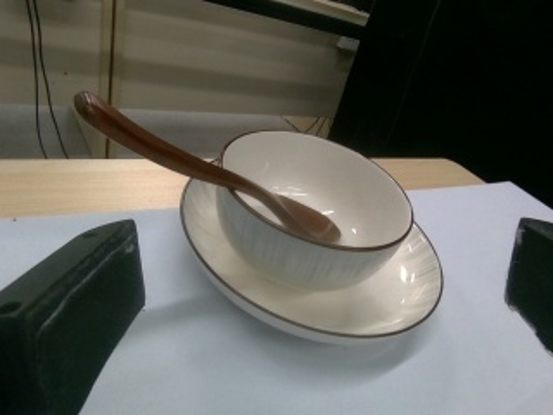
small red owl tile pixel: not visible
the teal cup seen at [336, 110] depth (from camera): can't see any teal cup
pixel of the saucer: [370, 303]
